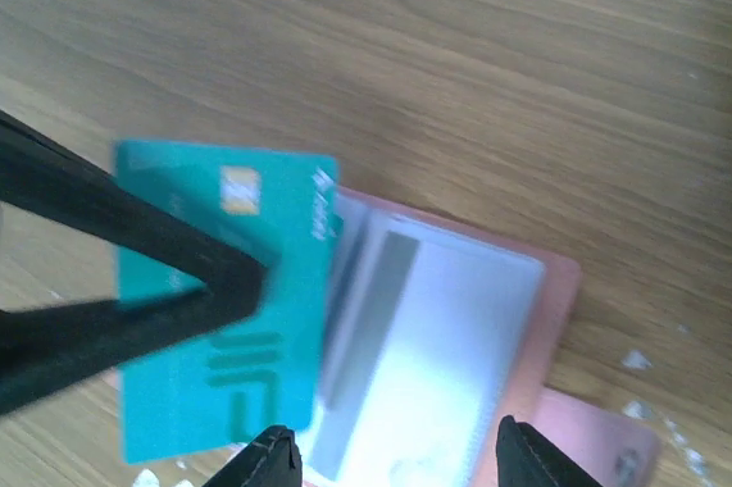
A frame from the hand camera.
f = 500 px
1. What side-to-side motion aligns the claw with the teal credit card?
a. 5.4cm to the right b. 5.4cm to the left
b. 5.4cm to the left
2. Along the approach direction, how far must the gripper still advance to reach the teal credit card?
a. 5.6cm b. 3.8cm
b. 3.8cm
